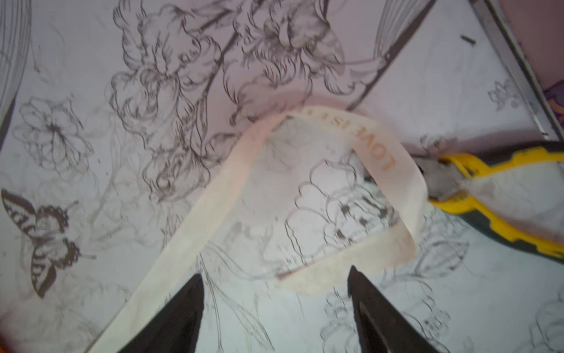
farthest of the point at (380, 174) and the point at (240, 254): the point at (240, 254)
depth to the point at (264, 210): 0.156 metres
distance from the point at (380, 174) to the point at (264, 210): 0.086 metres
the point at (346, 106) or the point at (166, 300) farther away: the point at (166, 300)
depth at the point at (512, 31): 0.134 metres
depth at the point at (368, 268): 0.159 metres
the point at (240, 254) distance from the point at (166, 300): 0.076 metres
